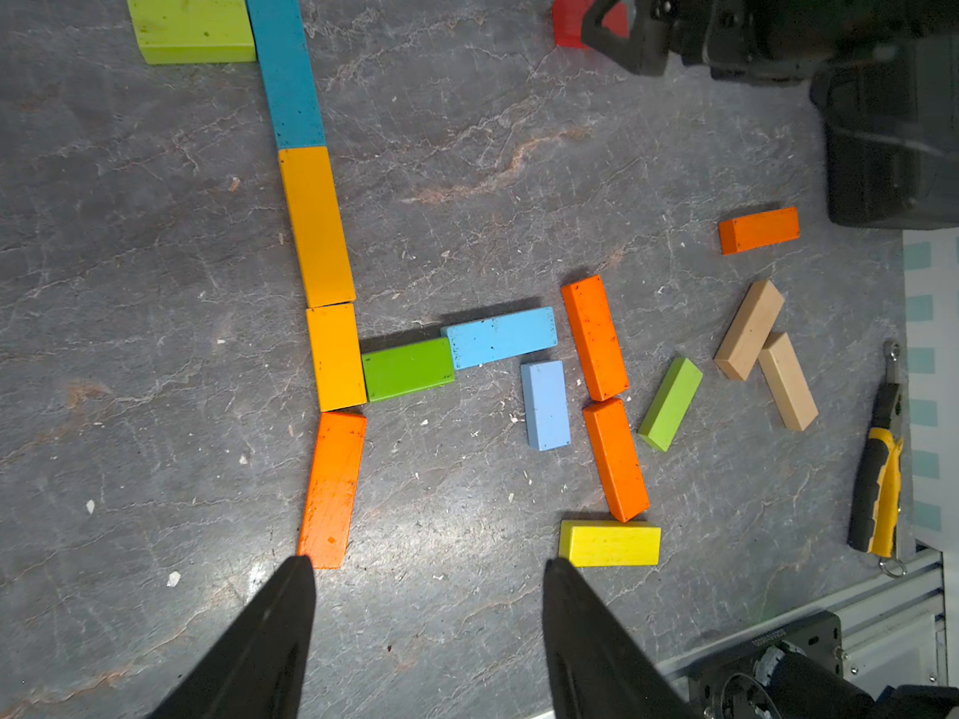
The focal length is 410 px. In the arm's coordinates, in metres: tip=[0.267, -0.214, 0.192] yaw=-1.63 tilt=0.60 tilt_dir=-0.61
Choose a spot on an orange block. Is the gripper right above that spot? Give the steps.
Orange block: pixel (341, 426)
Spot straight below the gripper: (335, 447)
Offset right in the picture ≈ 0.003 m
Offset up in the picture ≈ 0.011 m
Picture right, in the arm's axes = (cos(yaw), sin(yaw)) = (cos(-1.63), sin(-1.63)) = (-0.059, -0.998)
Picture up, in the arm's axes = (-sin(yaw), cos(yaw)) = (0.998, -0.059)
Move = offset right · picture right + offset up · picture up = 0.003 · (-0.059, -0.998) + 0.011 · (0.998, -0.059) = (0.011, -0.004) m
New position = tip + move = (0.267, -0.214) + (0.011, -0.004) = (0.278, -0.218) m
Distance to move = √(0.011² + (-0.004)²) = 0.012 m
Lined up (within 0.02 m)? 0.012 < 0.02, so yes
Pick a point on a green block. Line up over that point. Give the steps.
Green block: pixel (410, 368)
Spot straight below the gripper: (335, 447)
Offset right in the picture ≈ 0.047 m
Offset up in the picture ≈ 0.045 m
Picture right, in the arm's axes = (cos(yaw), sin(yaw)) = (cos(-1.63), sin(-1.63)) = (-0.059, -0.998)
Picture up, in the arm's axes = (-sin(yaw), cos(yaw)) = (0.998, -0.059)
Move = offset right · picture right + offset up · picture up = 0.047 · (-0.059, -0.998) + 0.045 · (0.998, -0.059) = (0.042, -0.050) m
New position = tip + move = (0.267, -0.214) + (0.042, -0.050) = (0.309, -0.264) m
Distance to move = √(0.042² + (-0.050)²) = 0.065 m
Lined up to begin with (within 0.02 m)? 0.065 ≥ 0.02, so no
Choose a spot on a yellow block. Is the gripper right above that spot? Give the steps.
Yellow block: pixel (305, 164)
Spot straight below the gripper: (335, 447)
Offset right in the picture ≈ -0.019 m
Offset up in the picture ≈ 0.161 m
Picture right, in the arm's axes = (cos(yaw), sin(yaw)) = (cos(-1.63), sin(-1.63)) = (-0.059, -0.998)
Picture up, in the arm's axes = (-sin(yaw), cos(yaw)) = (0.998, -0.059)
Move = offset right · picture right + offset up · picture up = -0.019 · (-0.059, -0.998) + 0.161 · (0.998, -0.059) = (0.162, 0.009) m
New position = tip + move = (0.267, -0.214) + (0.162, 0.009) = (0.429, -0.205) m
Distance to move = √(0.162² + 0.009²) = 0.162 m
Lined up (within 0.02 m)? 0.162 ≥ 0.02, so no
